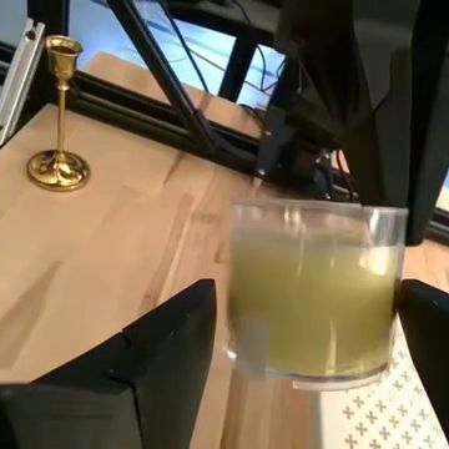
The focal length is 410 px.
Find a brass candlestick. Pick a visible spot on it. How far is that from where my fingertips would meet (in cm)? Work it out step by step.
Where the fingertips would meet: at (316, 294), depth ≈ 10.9 cm
Brass candlestick: at (57, 168), depth ≈ 46.5 cm
Forward = object depth − fingertip depth = 46.5 − 10.9 = 35.6 cm
Right of the fingertips ≈ -26.4 cm
Down from the fingertips ≈ -8.4 cm
Straight-line distance = √(forward² + right² + down²) = √(35.6² + (-26.4)² + (-8.4)²) = 45.1 cm
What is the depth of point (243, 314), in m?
0.10
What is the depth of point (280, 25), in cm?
12.3
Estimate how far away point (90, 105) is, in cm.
55.8
